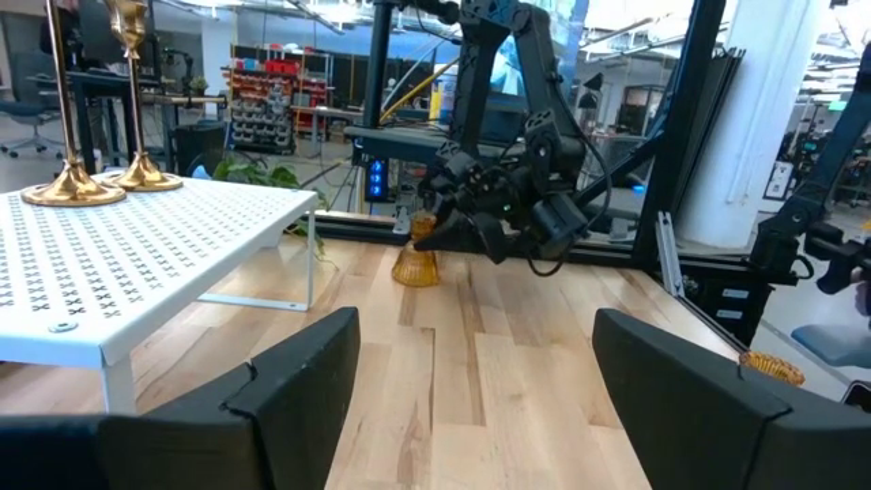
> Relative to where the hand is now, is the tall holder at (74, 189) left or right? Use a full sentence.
To line up with the tall holder at (74, 189), the gripper must shift left.
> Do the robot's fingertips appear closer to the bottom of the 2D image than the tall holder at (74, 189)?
Yes.
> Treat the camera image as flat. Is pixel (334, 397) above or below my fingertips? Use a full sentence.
Pixel (334, 397) appears below the fingertips in the camera image.
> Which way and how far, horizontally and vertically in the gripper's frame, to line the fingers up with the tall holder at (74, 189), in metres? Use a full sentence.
To line the gripper up with the tall holder at (74, 189) in its own frame, it should move 0.336 m to the left and 0.027 m down.
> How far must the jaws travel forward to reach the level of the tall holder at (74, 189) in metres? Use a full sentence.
Ignoring sideways offset, the tall holder at (74, 189) is ahead of the fingertips along the gripper's axis by 0.284 m.
